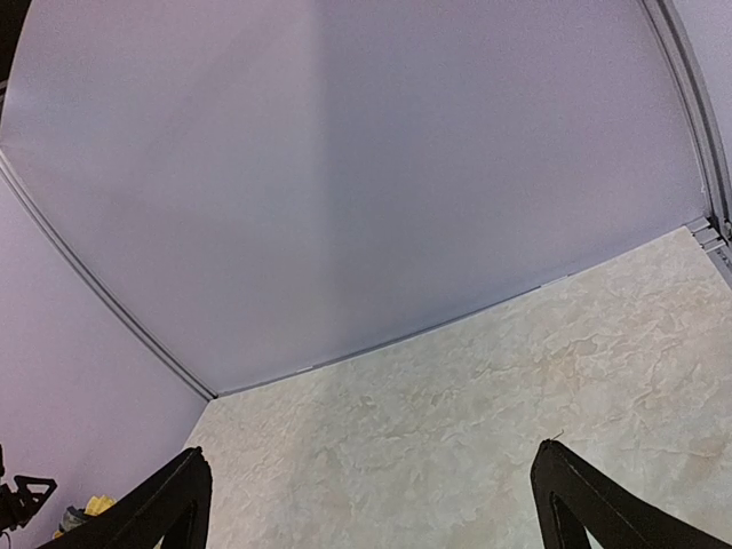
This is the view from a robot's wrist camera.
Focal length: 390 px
Q: Are the camera and point (599, 191) separated by more than 10 inches? Return JSON.
A: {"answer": true}
Q: Need depth of point (631, 42) from the camera. In inches, please. Roughly is fine. Return JSON.
A: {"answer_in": 12}
Q: What's the distance between point (540, 271) and point (599, 191)? In inches, please. Roughly is fine. Return JSON.
A: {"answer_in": 6}
Q: I'm checking: point (540, 271) further than 14 inches from the camera? Return JSON.
A: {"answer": true}
Q: I want to know how far point (247, 281) is from point (229, 416). In inches, please. Roughly is fine. Return JSON.
A: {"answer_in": 14}
Q: How much more distant from the viewpoint is point (229, 416) than point (247, 281)? In inches, please. Roughly is fine. Return JSON.
A: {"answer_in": 5}
Q: How far off is point (475, 178) from whoever took this picture? In inches, please. Roughly is fine. Return JSON.
A: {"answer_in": 18}
